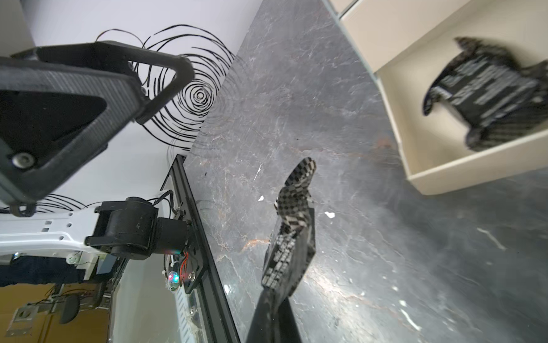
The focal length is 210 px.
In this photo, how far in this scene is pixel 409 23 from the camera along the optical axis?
0.447 ft

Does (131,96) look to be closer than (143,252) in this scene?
Yes

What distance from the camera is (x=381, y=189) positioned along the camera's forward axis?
18.8cm

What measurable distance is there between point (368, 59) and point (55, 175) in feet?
0.67

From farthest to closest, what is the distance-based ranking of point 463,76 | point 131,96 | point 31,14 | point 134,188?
point 134,188, point 31,14, point 463,76, point 131,96

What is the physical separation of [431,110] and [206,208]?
0.38 m

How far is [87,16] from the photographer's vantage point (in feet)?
1.46

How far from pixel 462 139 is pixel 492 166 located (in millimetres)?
46

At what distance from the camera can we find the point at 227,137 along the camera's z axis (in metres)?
0.44

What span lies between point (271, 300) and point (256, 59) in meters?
0.46

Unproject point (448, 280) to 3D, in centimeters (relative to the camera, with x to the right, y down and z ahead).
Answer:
(11.8, 6.9, 14.0)

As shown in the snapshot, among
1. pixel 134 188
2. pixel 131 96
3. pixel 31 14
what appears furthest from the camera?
pixel 134 188

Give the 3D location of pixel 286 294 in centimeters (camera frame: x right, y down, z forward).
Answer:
(0.5, 4.8, 8.6)

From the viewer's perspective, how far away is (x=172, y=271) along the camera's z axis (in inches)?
15.37

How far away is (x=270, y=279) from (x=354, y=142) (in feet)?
0.57

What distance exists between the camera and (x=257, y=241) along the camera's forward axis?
0.936ft

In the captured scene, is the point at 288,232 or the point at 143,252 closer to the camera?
the point at 288,232

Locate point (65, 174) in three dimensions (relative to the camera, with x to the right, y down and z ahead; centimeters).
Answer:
(-11.0, 0.2, 10.8)

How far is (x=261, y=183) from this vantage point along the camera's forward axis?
12.42 inches

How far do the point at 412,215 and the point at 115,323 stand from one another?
836 mm

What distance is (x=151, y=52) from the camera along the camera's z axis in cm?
17.0

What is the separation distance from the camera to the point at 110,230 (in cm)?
31.7

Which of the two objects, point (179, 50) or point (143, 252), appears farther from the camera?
point (179, 50)
